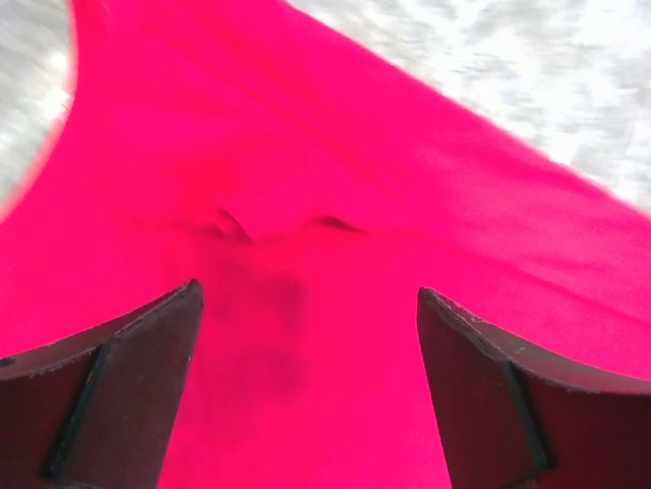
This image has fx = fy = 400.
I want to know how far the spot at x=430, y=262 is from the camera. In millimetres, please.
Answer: 295
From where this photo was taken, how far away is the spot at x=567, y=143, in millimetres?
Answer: 343
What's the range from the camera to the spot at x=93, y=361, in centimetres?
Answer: 8
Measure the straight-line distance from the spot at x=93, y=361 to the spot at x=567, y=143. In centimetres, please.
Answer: 39
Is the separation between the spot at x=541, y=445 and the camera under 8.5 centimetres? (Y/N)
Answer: Y.
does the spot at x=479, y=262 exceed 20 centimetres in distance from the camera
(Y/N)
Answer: Y.
